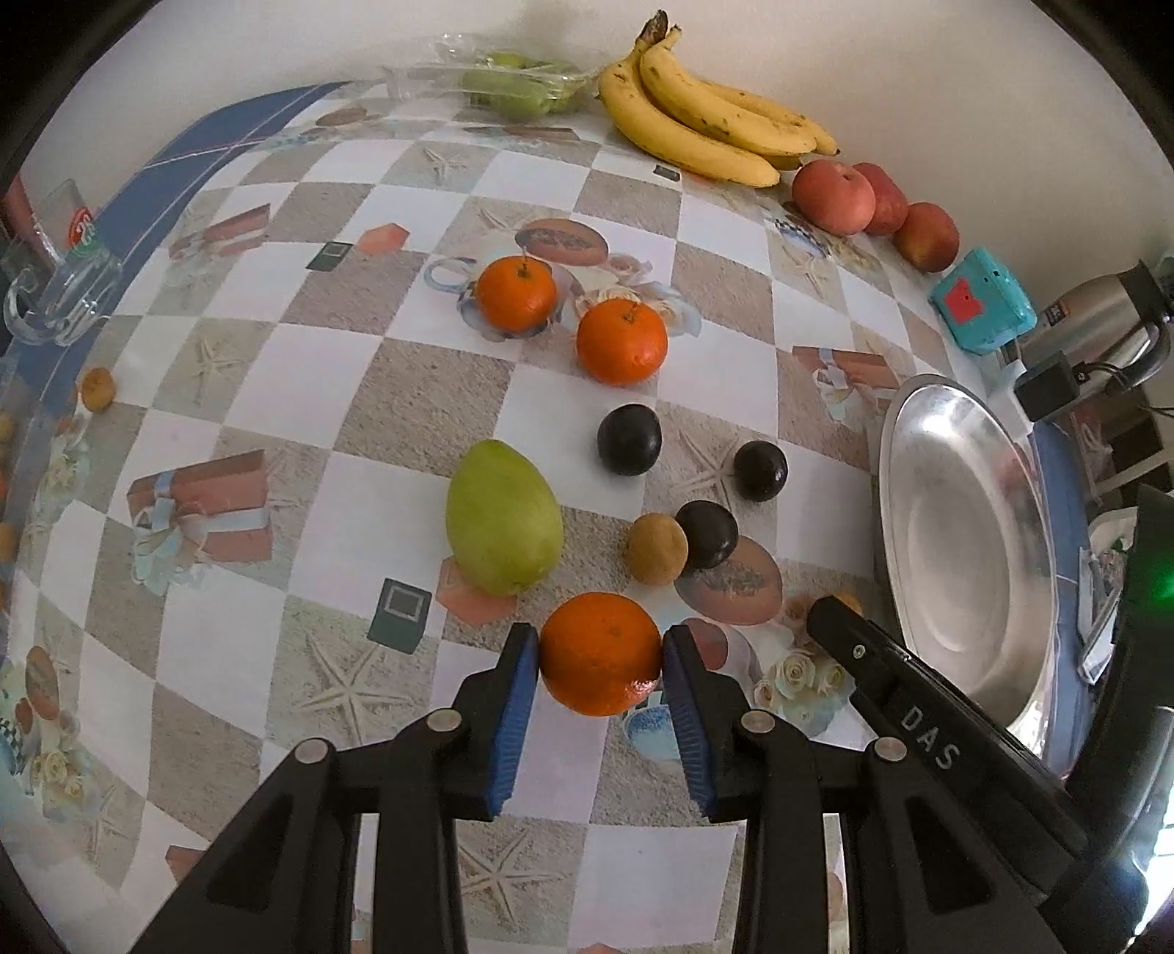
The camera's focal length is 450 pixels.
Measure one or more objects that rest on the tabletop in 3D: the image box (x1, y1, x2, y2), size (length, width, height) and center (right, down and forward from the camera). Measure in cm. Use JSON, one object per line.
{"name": "small brown fruit", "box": [625, 513, 688, 586], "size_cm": [2.5, 2.1, 2.1], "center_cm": [2.4, 2.9, 16.9]}
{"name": "black plum", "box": [597, 404, 662, 476], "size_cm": [2.5, 2.2, 2.3], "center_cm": [1.5, -1.3, 18.3]}
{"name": "black plum", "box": [734, 440, 788, 502], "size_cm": [2.3, 2.0, 2.0], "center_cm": [7.6, -0.2, 19.2]}

